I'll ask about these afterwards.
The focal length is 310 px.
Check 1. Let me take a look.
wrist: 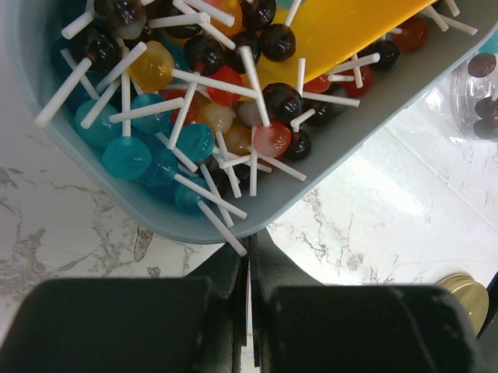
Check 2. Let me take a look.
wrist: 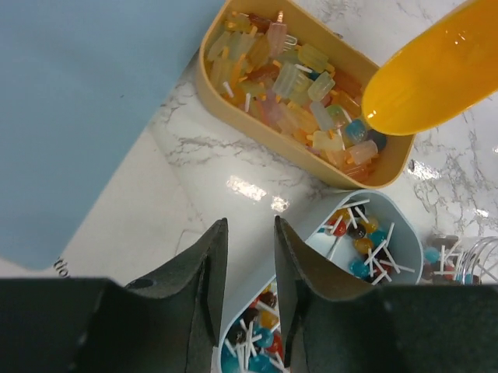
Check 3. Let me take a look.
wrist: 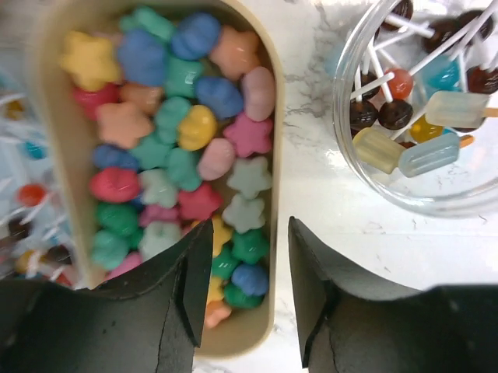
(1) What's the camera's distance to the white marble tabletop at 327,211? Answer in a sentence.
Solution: Seen from the camera, the white marble tabletop at 327,211 lies at a depth of 18.2 centimeters.
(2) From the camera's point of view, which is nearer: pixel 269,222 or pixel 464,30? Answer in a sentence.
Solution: Of pixel 269,222 and pixel 464,30, nearest the camera position is pixel 464,30.
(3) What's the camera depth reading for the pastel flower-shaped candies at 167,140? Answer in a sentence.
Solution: From the lens, the pastel flower-shaped candies at 167,140 are about 15.2 centimeters away.
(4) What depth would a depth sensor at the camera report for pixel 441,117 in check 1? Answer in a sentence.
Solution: Looking through the camera, pixel 441,117 in check 1 is about 19.4 centimeters away.
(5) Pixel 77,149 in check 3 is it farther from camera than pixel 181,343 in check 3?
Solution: Yes
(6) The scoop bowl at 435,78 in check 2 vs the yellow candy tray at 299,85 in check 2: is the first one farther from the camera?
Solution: No
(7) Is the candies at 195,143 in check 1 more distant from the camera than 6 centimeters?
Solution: Yes
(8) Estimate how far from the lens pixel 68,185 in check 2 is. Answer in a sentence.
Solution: Seen from the camera, pixel 68,185 in check 2 lies at a depth of 20.8 centimeters.
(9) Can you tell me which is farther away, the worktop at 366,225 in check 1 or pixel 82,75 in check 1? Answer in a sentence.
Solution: Between the worktop at 366,225 in check 1 and pixel 82,75 in check 1, the more distant from the lens is the worktop at 366,225 in check 1.
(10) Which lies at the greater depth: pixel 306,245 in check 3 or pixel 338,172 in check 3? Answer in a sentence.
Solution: Of pixel 306,245 in check 3 and pixel 338,172 in check 3, the one sitting further away is pixel 338,172 in check 3.
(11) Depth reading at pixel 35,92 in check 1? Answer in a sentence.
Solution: The range from the camera to pixel 35,92 in check 1 is 7.9 centimeters.
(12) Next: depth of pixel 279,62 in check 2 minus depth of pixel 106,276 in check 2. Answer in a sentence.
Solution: Relative to the camera, pixel 279,62 in check 2 is deeper than pixel 106,276 in check 2 by 4.8 centimeters.
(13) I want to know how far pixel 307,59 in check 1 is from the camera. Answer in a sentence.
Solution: Measured from the camera, pixel 307,59 in check 1 is 11.8 centimeters away.
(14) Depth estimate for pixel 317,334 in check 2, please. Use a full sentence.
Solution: The distance from the camera to pixel 317,334 in check 2 comes out to 5.5 centimeters.
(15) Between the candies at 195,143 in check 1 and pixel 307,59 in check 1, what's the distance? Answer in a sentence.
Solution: The direct distance between the candies at 195,143 in check 1 and pixel 307,59 in check 1 works out to 5.5 centimeters.
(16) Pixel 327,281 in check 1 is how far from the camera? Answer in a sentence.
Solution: The picture puts pixel 327,281 in check 1 at a depth of 19.6 centimeters.
